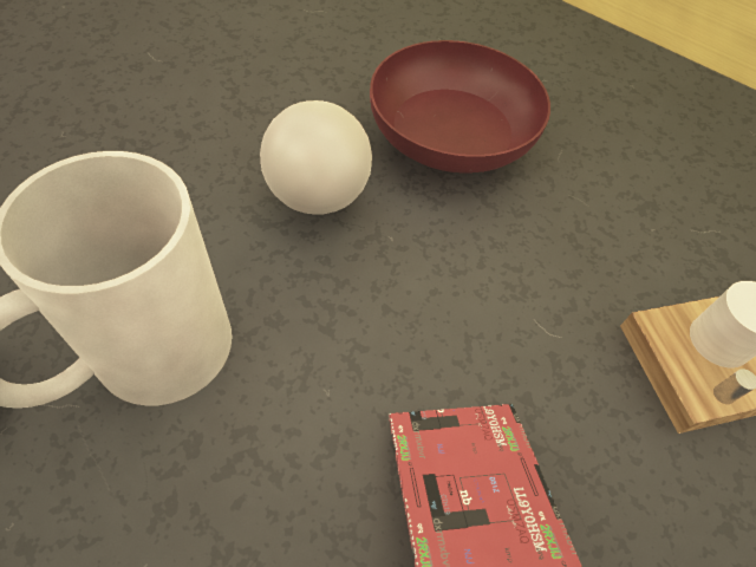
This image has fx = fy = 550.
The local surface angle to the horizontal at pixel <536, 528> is 21°.
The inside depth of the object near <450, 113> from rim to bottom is 1 inch.
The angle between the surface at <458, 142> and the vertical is 90°.
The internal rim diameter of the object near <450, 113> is 5 inches.
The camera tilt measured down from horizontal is 56°.
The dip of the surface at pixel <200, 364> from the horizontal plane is 90°.
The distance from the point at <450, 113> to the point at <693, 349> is 9 inches.
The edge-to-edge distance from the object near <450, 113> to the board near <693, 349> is 5 inches.
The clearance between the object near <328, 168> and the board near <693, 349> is 7 inches.
